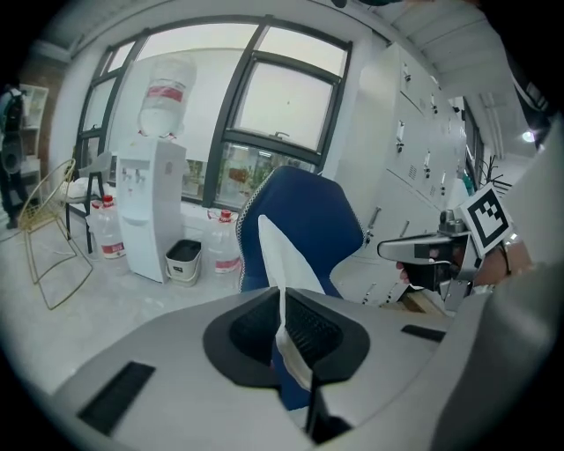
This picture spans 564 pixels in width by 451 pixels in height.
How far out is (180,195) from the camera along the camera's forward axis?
0.749m

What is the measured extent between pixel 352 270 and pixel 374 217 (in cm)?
32.0

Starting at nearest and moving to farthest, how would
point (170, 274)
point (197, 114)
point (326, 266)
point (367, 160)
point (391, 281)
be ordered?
point (326, 266), point (367, 160), point (170, 274), point (391, 281), point (197, 114)

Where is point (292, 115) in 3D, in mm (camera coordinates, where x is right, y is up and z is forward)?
(99, 983, 1025)

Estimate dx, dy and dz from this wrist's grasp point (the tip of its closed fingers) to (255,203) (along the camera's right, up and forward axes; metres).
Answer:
(-0.078, 0.107, 0.240)

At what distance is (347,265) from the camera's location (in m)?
0.661

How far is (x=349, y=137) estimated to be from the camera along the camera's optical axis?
0.792 m

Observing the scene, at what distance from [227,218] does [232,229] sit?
0.074m

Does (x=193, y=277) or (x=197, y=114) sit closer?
(x=193, y=277)

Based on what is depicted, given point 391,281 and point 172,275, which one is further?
point 391,281

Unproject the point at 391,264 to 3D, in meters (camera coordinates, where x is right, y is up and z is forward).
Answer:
(0.727, -0.275, 0.711)

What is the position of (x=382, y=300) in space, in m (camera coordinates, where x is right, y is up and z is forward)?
(0.829, -0.643, 0.853)

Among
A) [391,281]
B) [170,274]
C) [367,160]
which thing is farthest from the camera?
[391,281]

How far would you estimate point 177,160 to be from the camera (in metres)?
0.620

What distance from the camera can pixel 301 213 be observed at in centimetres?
42.4

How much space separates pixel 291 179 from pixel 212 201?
1.038m

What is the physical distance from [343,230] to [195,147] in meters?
1.397

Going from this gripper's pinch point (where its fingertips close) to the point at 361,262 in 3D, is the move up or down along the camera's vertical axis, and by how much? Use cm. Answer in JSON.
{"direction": "down", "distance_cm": 17.1}

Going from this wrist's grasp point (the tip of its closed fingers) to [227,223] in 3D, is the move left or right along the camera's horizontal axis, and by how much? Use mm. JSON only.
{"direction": "left", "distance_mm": 328}

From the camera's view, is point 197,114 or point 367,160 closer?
point 367,160

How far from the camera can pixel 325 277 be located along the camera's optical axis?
537 millimetres

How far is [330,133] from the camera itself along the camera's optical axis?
1.067 m

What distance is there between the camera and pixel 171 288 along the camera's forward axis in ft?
2.224

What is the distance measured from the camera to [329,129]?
1060mm

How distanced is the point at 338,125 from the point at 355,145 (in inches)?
18.39

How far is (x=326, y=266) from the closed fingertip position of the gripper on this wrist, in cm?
44.9

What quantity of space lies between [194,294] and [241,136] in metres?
1.275
